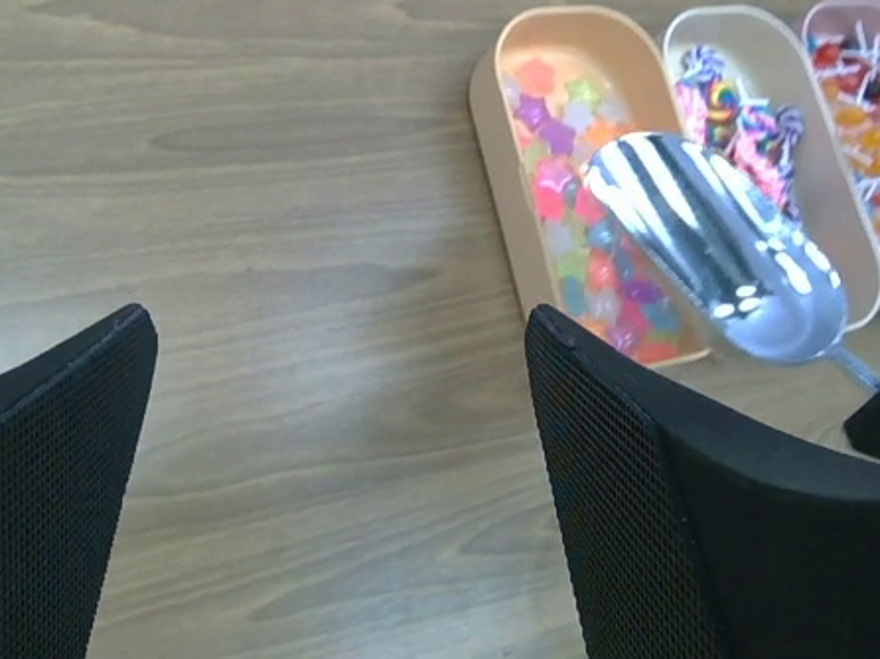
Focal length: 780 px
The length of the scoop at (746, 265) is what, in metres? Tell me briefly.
Maybe 0.115 meters.

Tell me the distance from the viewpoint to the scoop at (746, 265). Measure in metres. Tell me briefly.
The camera is 0.311 meters from the scoop at (746, 265).

